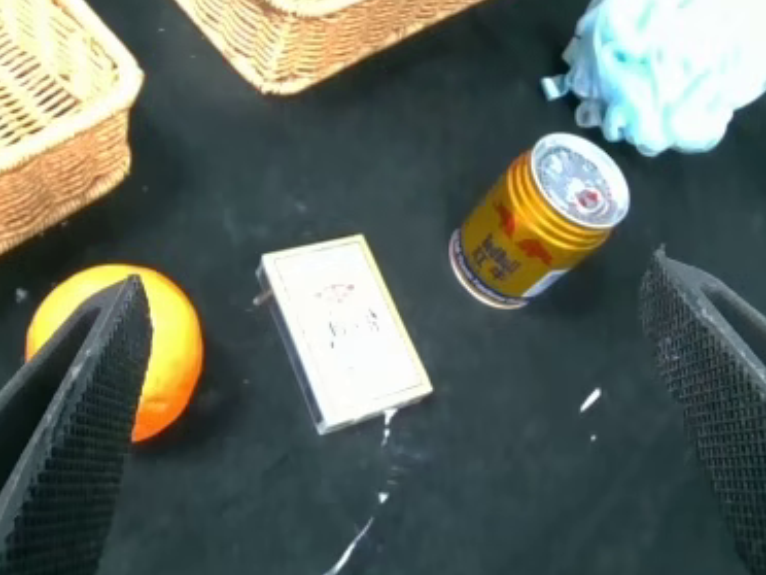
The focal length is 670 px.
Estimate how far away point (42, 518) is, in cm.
7.9
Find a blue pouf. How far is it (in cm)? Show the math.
Location: (674, 56)
Edge pixels: (591, 0), (727, 126)
Size in the image = √((727 - 591)² + (126 - 0)²) = 185 px
True size ≈ 13.1 cm
Depth = focal length × true size / size in the image = 670 × 13.1 / 185 = 47.4 cm
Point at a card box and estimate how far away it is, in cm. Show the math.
Location: (344, 330)
Edge pixels: (312, 244), (377, 415)
Size in the image = √((377 - 312)² + (415 - 244)²) = 183 px
True size ≈ 9.9 cm
Depth = focal length × true size / size in the image = 670 × 9.9 / 183 = 36.2 cm
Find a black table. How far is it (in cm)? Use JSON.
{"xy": [561, 499], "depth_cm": 36.2}
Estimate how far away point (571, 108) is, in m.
0.51
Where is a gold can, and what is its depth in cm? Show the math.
Location: (538, 221)
Edge pixels: (469, 290), (606, 153)
Size in the image = √((606 - 469)² + (290 - 153)²) = 194 px
True size ≈ 10.7 cm
Depth = focal length × true size / size in the image = 670 × 10.7 / 194 = 37.0 cm
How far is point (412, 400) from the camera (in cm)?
35.0
